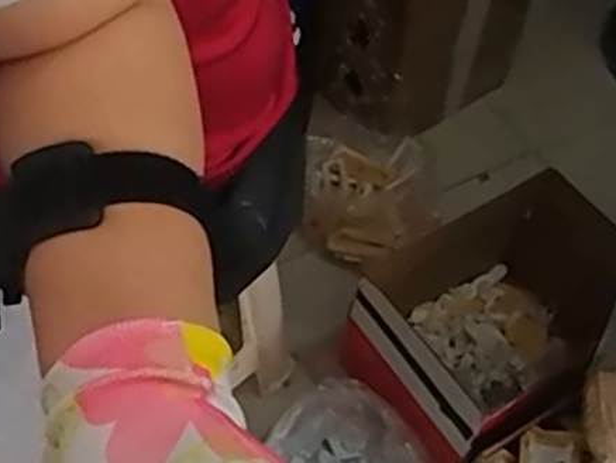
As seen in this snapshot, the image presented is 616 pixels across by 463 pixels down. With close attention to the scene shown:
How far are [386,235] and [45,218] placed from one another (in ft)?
3.711

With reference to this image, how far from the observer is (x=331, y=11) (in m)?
1.485

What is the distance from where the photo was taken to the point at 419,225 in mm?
1458

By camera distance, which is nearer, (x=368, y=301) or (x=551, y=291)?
(x=368, y=301)

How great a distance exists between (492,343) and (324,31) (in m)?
0.630

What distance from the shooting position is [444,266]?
1385mm

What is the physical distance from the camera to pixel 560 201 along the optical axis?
1.255m

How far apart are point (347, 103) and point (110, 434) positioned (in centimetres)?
134.7

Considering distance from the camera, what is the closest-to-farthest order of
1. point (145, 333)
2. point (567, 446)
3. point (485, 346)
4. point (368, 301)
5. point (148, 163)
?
point (145, 333) < point (148, 163) < point (567, 446) < point (368, 301) < point (485, 346)

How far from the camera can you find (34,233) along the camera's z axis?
30.4 centimetres

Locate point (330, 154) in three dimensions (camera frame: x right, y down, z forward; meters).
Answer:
(0.039, -0.134, 1.477)

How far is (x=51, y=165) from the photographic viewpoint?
0.305 meters

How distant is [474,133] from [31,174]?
1504 mm

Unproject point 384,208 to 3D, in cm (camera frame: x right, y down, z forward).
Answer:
(12.7, -3.9, 142.1)

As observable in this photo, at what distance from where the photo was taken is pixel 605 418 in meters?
0.982

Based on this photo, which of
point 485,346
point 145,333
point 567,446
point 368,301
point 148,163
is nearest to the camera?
point 145,333

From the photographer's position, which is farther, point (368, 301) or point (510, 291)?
point (510, 291)

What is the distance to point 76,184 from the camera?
0.988 ft

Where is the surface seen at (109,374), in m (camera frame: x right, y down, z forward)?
(-0.063, 0.046, 0.268)

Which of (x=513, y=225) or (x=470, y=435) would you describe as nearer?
(x=470, y=435)

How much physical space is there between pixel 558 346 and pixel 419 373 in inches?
13.73

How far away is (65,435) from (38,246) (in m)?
0.068

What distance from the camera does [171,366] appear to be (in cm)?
27.1
